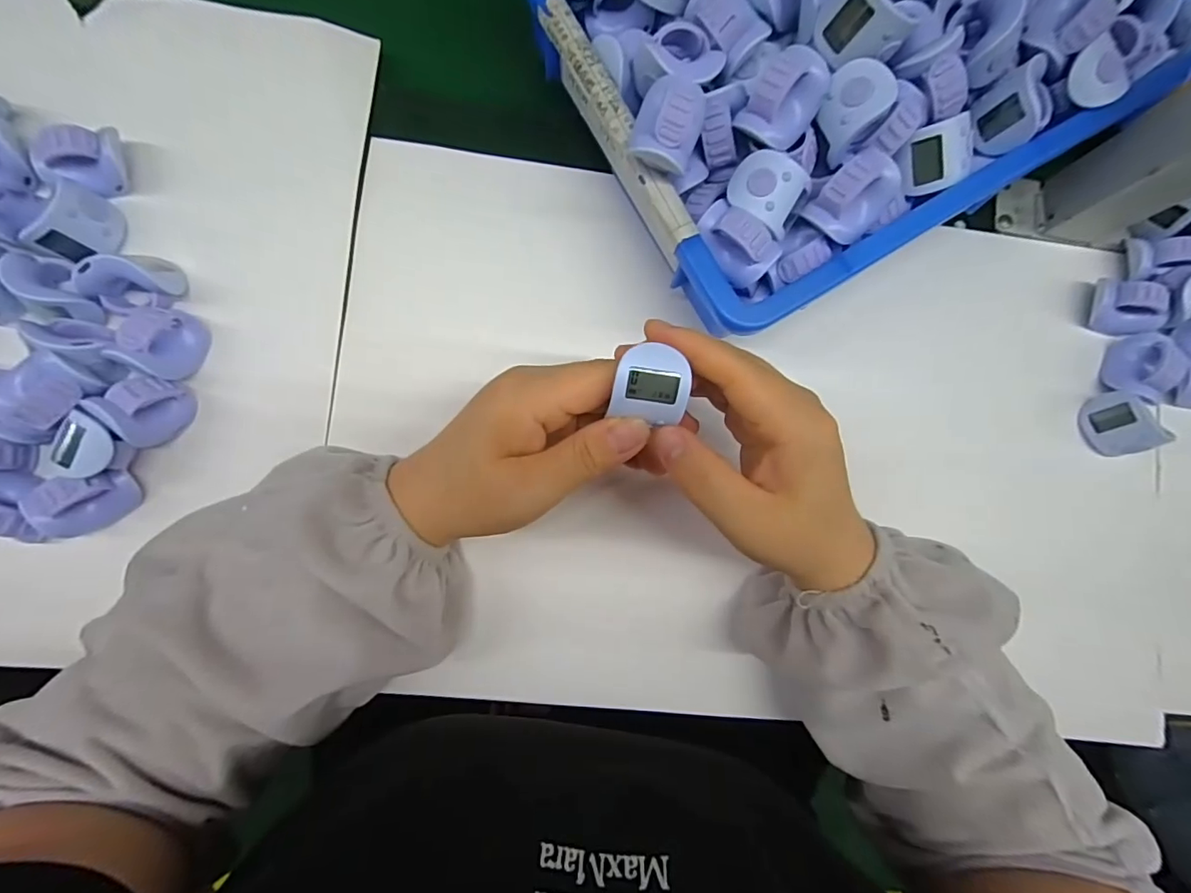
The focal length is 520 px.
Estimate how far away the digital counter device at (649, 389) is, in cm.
21.2
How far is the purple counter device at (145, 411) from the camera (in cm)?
26.1
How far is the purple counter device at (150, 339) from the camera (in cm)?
26.5
